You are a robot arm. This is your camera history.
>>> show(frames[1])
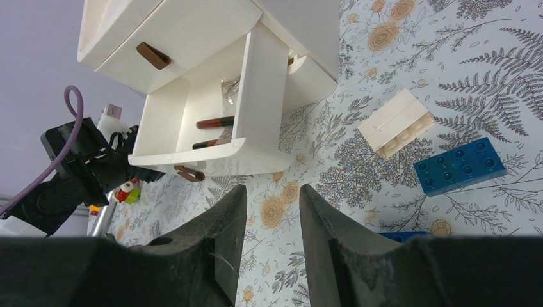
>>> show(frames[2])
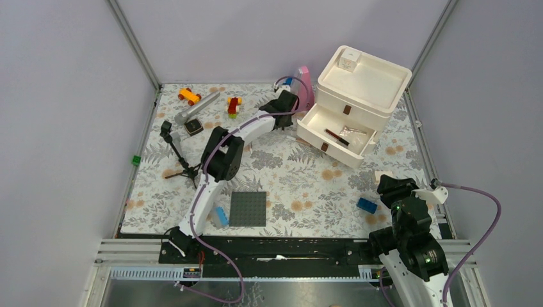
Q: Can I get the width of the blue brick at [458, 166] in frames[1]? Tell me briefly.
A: It's about 3.4 cm across.
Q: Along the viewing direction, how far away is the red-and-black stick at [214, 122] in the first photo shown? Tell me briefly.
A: Approximately 38.5 cm.
